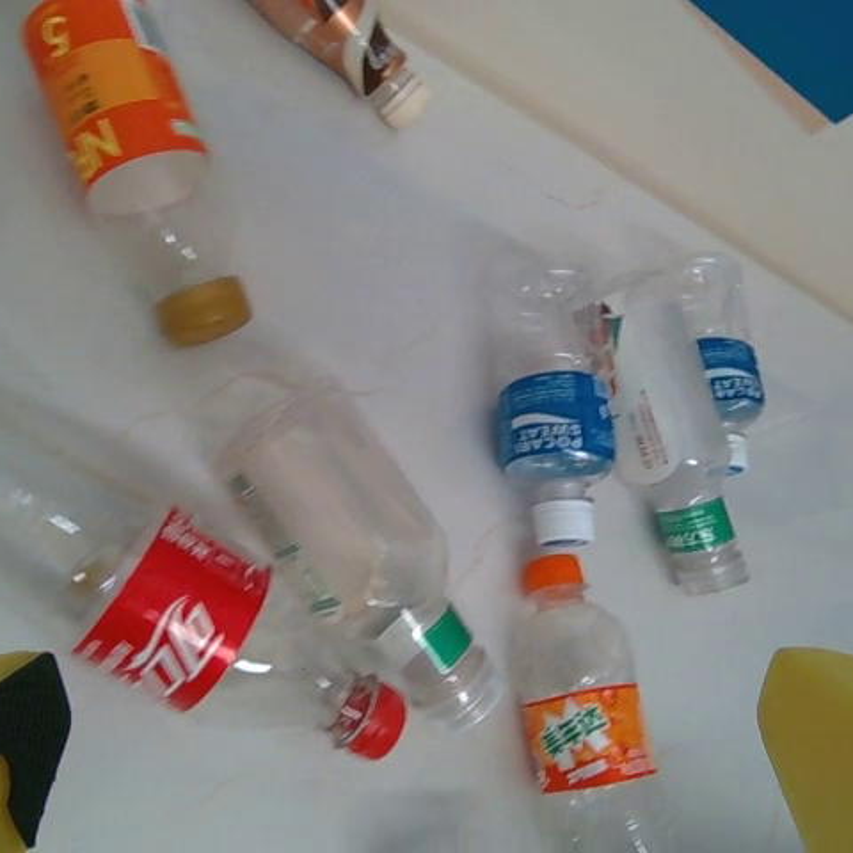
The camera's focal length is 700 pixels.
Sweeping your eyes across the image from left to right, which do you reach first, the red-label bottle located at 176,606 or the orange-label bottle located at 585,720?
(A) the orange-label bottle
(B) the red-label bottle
B
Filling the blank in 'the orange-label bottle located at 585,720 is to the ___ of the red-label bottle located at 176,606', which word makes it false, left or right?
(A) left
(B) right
A
